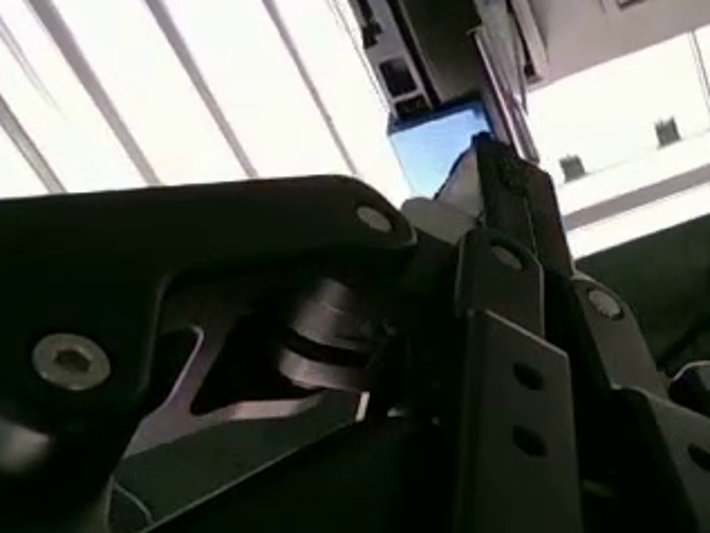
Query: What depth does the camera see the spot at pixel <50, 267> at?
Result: 8.5 cm
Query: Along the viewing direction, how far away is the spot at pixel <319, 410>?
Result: 11.2 cm
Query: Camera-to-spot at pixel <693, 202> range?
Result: 35.2 cm
